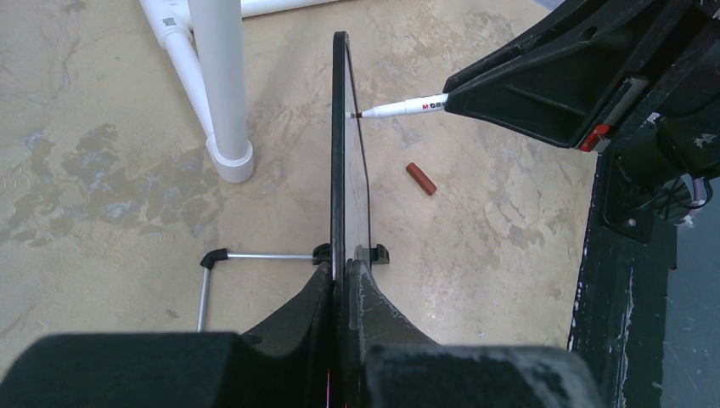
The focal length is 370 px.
What is the lateral distance, with direction, from the gripper tips to the white marker at pixel (428,104), in mm?
Answer: 48 millimetres to the right.
what's the forward distance to the white marker at pixel (428,104) from the fingertips along the approach axis
I need it in mm.
Answer: 119 millimetres.
